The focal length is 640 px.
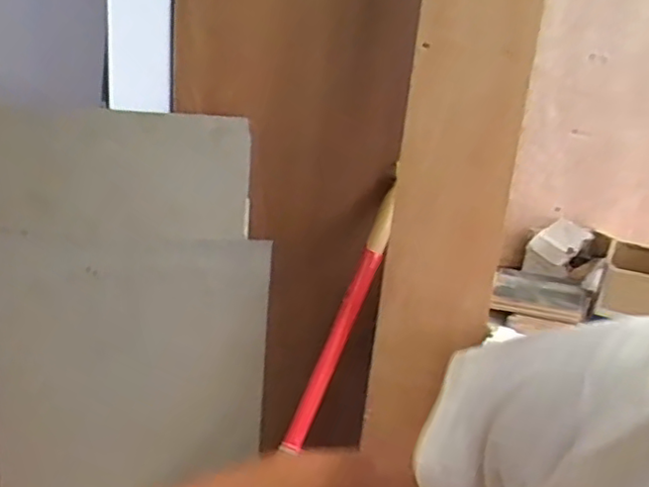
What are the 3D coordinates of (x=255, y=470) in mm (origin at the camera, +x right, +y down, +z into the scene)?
(-51, 169, 477)

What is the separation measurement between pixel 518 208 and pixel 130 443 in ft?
2.479

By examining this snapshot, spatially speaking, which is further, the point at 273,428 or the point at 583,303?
the point at 273,428

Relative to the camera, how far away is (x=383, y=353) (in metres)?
0.919

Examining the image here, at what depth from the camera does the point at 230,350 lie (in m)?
1.062

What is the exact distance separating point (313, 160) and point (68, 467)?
2.101ft

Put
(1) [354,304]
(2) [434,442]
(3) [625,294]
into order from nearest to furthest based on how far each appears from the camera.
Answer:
1. (2) [434,442]
2. (3) [625,294]
3. (1) [354,304]

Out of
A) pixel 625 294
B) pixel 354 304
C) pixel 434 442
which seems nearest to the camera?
pixel 434 442

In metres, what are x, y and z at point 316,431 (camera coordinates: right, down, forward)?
(-0.015, 0.318, 1.089)

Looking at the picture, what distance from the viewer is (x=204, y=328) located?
1.040 metres

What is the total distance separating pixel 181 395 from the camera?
3.516ft

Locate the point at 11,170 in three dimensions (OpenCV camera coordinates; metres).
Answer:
(-0.436, -0.101, 0.873)

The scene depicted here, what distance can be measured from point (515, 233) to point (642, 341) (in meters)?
0.818

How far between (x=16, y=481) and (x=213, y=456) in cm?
31.7

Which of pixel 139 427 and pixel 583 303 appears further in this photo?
pixel 139 427

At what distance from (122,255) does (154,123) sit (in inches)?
8.41

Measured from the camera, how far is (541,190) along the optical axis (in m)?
1.078

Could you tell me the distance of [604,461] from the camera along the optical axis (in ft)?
0.830

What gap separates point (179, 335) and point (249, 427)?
21.1 cm

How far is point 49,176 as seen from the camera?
0.889 metres

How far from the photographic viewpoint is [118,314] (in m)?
1.005

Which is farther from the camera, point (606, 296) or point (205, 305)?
point (205, 305)

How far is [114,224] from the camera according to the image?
3.093 feet
